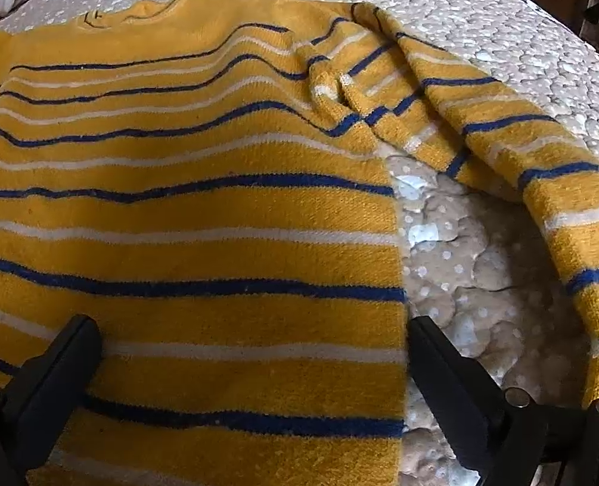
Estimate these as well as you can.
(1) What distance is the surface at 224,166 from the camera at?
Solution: It's 137mm away.
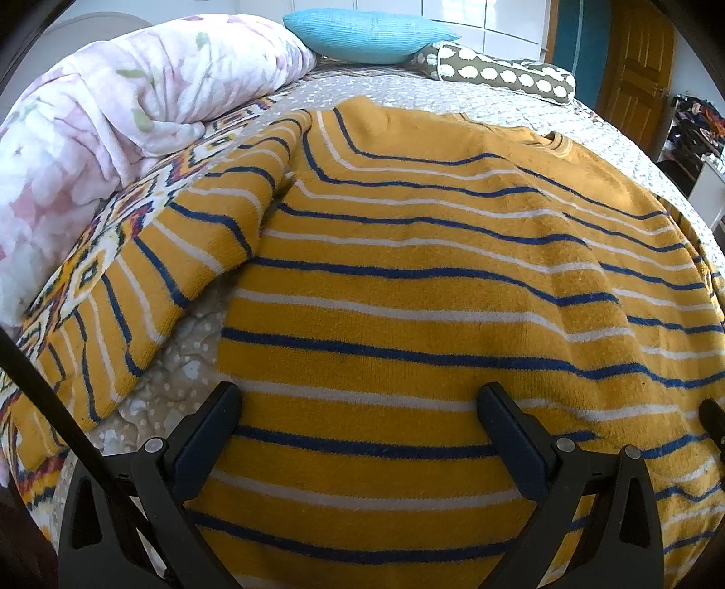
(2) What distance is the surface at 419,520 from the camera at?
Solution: It's 71mm away.
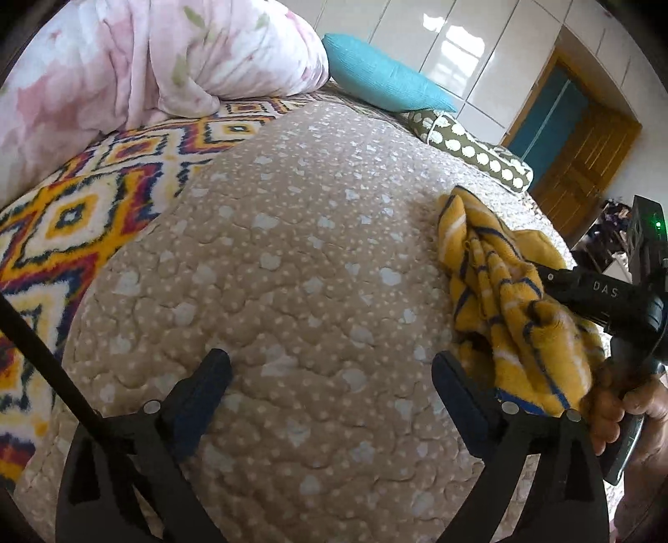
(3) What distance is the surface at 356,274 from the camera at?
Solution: It's 168mm away.
